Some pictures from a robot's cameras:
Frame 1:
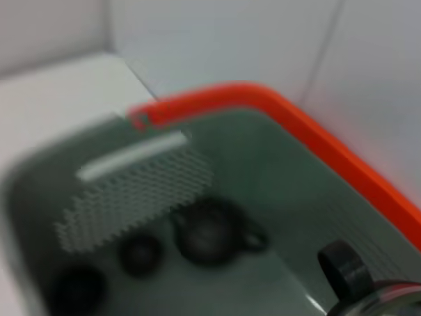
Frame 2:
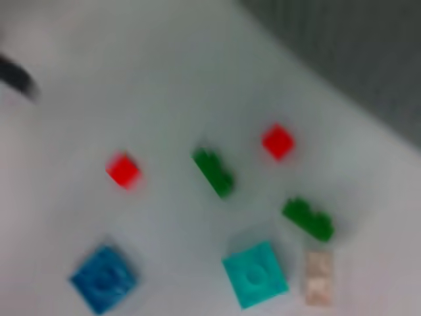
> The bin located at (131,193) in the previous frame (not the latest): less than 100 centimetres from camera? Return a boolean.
True
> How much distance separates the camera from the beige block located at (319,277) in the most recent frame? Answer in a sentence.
Looking through the camera, the beige block located at (319,277) in the most recent frame is about 24.0 centimetres away.
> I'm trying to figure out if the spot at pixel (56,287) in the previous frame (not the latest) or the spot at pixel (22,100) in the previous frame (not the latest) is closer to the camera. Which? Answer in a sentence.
Looking at the spot at pixel (56,287) in the previous frame (not the latest) and the spot at pixel (22,100) in the previous frame (not the latest), what sits nearer the lens is the spot at pixel (56,287) in the previous frame (not the latest).
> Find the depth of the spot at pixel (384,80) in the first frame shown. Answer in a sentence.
By my estimate, the spot at pixel (384,80) in the first frame shown is 31.8 centimetres from the camera.
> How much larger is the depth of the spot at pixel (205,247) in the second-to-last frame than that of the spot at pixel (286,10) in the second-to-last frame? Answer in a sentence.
Subtracting the depth of the spot at pixel (286,10) in the second-to-last frame from that of the spot at pixel (205,247) in the second-to-last frame gives 6.9 centimetres.
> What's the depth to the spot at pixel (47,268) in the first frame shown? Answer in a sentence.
The spot at pixel (47,268) in the first frame shown sits 39.9 centimetres from the camera.
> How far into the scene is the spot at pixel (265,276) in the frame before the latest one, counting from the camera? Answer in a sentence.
The camera's distance to the spot at pixel (265,276) in the frame before the latest one comes out to 46.9 centimetres.
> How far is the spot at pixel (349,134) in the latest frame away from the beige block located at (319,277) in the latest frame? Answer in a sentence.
The actual distance between the spot at pixel (349,134) in the latest frame and the beige block located at (319,277) in the latest frame is close to 9.1 centimetres.
